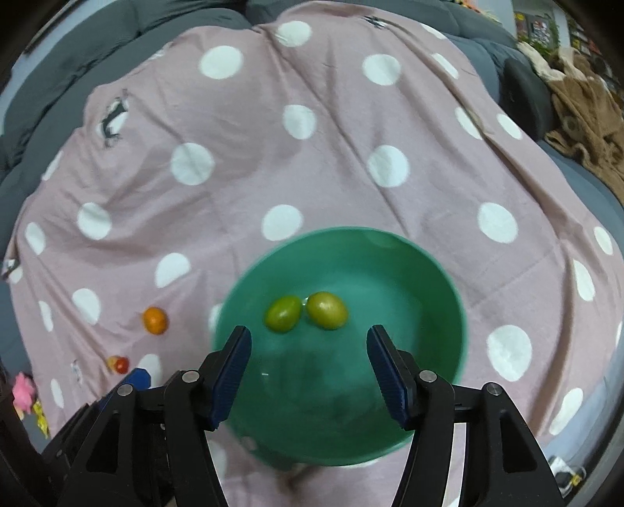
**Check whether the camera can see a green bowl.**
Yes.

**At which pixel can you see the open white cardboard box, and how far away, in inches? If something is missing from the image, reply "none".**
none

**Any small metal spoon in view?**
No.

